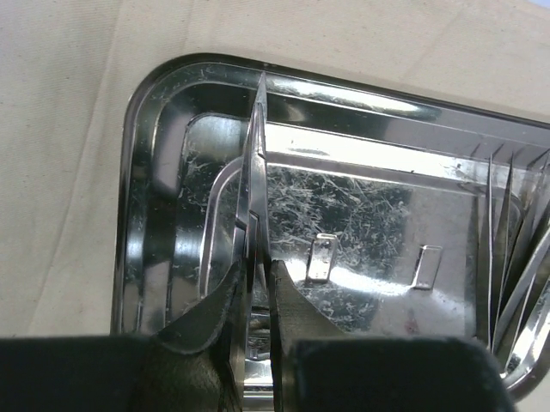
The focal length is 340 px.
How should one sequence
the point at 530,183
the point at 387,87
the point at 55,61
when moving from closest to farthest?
the point at 55,61
the point at 387,87
the point at 530,183

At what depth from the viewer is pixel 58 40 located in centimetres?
12.1

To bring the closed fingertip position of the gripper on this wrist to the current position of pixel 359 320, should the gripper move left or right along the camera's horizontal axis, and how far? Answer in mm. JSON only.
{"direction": "right", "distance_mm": 48}

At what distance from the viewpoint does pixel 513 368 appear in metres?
0.032

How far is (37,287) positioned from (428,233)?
0.592 ft

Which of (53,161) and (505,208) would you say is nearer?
(53,161)

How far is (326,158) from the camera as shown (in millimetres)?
140

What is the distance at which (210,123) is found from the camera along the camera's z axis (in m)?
0.126

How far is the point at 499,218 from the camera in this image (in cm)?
17.2

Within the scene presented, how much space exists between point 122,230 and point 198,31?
0.085 metres

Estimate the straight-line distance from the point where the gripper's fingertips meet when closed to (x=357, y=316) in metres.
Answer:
0.060

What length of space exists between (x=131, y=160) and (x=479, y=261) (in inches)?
6.93

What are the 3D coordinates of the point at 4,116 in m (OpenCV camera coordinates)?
(-0.103, -0.035, 0.124)

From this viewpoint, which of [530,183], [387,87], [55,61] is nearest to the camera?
[55,61]

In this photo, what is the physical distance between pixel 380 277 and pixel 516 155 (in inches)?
3.55

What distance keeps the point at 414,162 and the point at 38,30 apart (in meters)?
0.160

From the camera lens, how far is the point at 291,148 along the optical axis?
13.6 cm

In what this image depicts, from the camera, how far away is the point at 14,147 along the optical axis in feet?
0.416

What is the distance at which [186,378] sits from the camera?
6.1cm

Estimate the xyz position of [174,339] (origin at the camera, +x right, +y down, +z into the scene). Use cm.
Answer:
(-2.2, 2.6, 6.7)

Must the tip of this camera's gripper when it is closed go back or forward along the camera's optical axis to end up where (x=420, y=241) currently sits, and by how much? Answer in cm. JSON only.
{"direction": "forward", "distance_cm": 1.9}

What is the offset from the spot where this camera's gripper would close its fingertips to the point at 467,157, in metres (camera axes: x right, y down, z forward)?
(0.098, -0.049, 0.011)

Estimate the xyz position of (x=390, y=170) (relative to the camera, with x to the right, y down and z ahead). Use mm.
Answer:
(50, -18, 153)

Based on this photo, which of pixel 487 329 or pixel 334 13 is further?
pixel 487 329

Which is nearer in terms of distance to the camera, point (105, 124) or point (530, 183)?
point (105, 124)

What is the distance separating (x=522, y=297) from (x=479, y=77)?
0.407ft

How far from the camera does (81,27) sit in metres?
0.121
